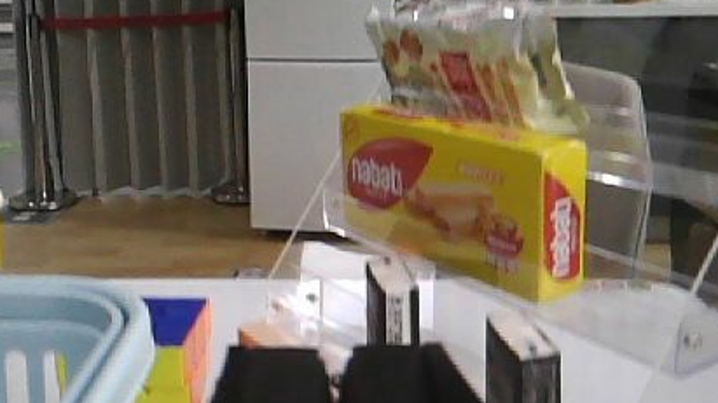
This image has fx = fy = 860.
Prompt: Quick check: the orange box near (483, 198) wider than 6 cm?
Response: yes

Prompt: How far does the orange box near (483, 198) lie from the point of view of this shot?
Response: about 52 cm

